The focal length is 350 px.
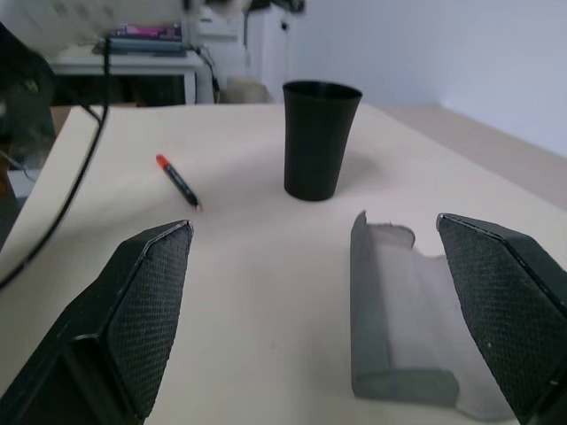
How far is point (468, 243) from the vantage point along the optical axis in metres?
0.085

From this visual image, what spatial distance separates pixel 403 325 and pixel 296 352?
0.080m

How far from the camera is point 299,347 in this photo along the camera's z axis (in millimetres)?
220

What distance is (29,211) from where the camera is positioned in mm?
322

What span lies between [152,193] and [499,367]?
0.353 metres

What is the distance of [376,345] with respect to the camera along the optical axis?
20.4 centimetres

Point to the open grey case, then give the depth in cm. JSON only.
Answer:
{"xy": [400, 311], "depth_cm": 25.1}

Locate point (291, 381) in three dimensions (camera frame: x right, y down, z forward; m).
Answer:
(0.007, 0.097, 0.200)

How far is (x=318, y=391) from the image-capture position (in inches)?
7.68

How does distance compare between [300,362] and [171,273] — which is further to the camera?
[300,362]

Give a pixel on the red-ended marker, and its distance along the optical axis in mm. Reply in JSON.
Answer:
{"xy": [178, 181], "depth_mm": 379}

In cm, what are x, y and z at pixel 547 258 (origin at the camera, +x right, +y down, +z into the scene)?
(5.3, 0.9, 6.8)

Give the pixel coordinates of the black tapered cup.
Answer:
[321, 138]

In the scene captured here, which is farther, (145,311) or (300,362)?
(300,362)

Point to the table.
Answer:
[247,292]

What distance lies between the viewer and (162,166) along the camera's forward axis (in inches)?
16.47

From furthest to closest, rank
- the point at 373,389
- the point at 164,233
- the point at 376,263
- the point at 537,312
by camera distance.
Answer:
the point at 376,263, the point at 373,389, the point at 164,233, the point at 537,312

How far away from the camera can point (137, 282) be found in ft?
0.216

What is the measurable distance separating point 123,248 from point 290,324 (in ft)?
0.592

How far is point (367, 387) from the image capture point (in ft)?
0.639

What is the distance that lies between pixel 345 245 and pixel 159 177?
0.751 ft
